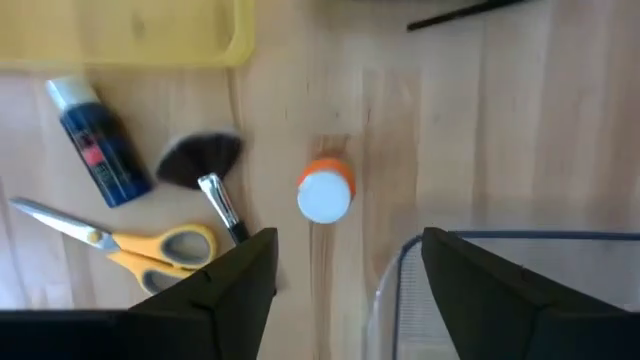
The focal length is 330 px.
(1) In the image, does the yellow tray at x=163, y=33 appear up or down from the white cap at x=323, y=190?
Solution: Up.
(2) Is the blue bottle within reach for the gripper fingertips if they can only go 0.1 meters in a straight line? Answer yes or no.
Solution: No.
(3) Is the claw hovering to the right of the yellow tray at x=163, y=33? Answer yes or no.
Solution: Yes.
(4) To get the yellow tray at x=163, y=33 over to the white cap at x=323, y=190, would it have to move closer to the camera or farther from the camera?
Solution: Closer.
